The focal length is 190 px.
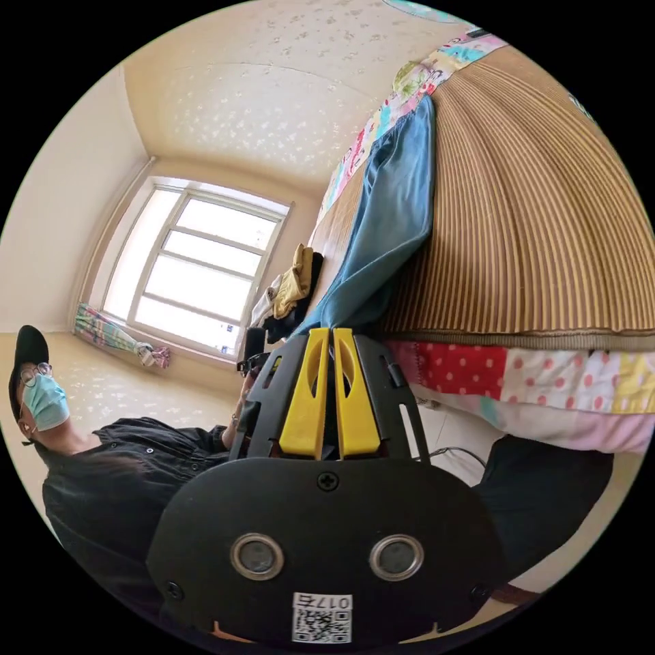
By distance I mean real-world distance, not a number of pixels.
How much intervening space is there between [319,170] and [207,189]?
4.363 feet

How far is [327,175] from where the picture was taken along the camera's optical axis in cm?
148.5

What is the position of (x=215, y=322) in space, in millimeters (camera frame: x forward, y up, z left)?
(1724, 133, 1142)

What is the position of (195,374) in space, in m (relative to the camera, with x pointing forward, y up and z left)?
(1.549, -0.371, 1.277)

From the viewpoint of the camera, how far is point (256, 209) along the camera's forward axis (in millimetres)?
1770

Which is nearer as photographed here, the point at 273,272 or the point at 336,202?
the point at 336,202

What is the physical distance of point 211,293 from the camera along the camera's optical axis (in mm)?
1726

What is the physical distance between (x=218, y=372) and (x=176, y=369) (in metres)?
0.46

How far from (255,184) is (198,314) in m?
1.54

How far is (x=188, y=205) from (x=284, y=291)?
2.18m

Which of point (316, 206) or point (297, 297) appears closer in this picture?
point (297, 297)

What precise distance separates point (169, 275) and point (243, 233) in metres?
0.95

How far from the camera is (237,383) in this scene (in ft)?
5.48

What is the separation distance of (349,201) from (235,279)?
154.6 centimetres

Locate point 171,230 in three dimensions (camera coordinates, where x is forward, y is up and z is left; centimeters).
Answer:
(154.9, 121.3, 181.1)

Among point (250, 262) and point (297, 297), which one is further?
point (250, 262)

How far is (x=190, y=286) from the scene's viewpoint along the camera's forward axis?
1657mm

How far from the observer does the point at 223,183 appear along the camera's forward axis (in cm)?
150.6

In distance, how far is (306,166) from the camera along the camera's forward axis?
1.41m

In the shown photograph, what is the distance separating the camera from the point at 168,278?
1.58 metres

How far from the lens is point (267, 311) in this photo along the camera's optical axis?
0.87 meters
